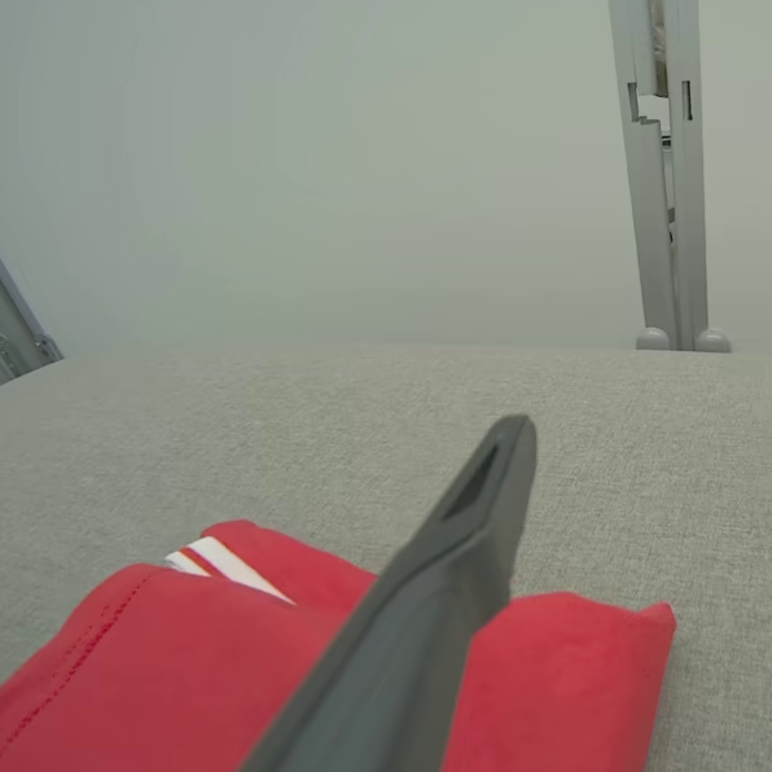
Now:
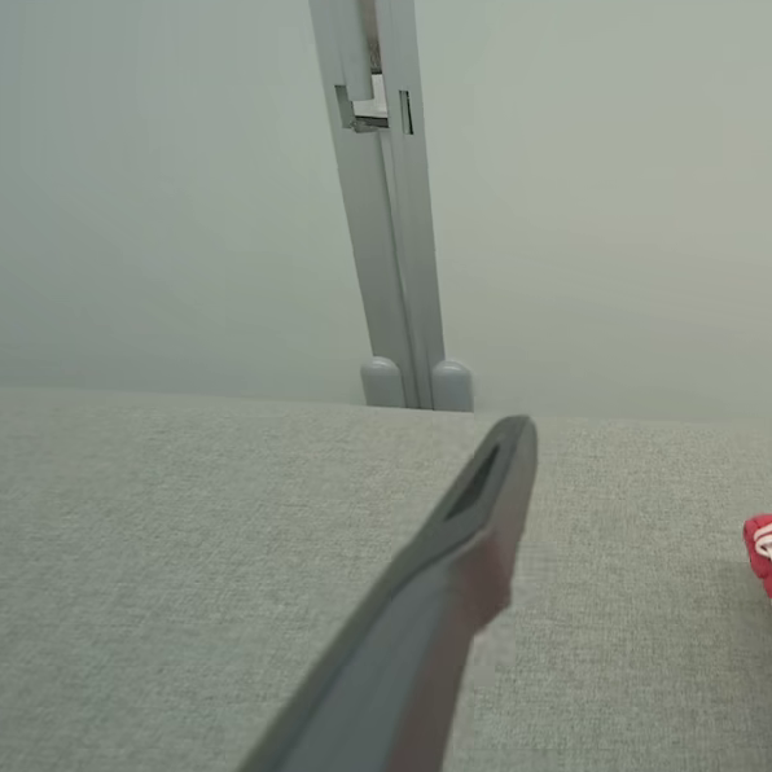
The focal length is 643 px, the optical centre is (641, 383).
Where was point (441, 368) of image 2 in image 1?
[704, 336]
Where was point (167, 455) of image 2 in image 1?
[545, 376]
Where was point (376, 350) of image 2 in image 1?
[648, 320]
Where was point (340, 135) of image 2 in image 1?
[628, 128]
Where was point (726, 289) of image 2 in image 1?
out of view
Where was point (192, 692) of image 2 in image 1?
[624, 527]
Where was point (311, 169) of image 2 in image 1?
[603, 160]
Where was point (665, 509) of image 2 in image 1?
out of view
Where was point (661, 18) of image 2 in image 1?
out of view
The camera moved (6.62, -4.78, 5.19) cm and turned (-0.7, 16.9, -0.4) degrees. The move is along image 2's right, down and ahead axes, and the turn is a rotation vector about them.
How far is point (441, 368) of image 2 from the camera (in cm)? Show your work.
In image 1: (704, 336)
Lens distortion: small
Without the rotation = (704, 336) rotated by (0.7, -16.9, 0.4) degrees = (513, 327)
Shift in x = 513 - 441 = 72 px
Pixels from centre = 513 - 641 = -128 px
Depth = (focal length * move right - pixels from centre * move ahead) / shift = (643 * 6.62 - (-128) * 5.19) / 72 = (4256.66 - (-664.32)) / 72 = 4920.98 / 72 = 68.3 cm
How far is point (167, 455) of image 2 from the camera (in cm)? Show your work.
In image 1: (545, 376)
Lens distortion: too large to triangulate
Depth ≈ 32.8 cm
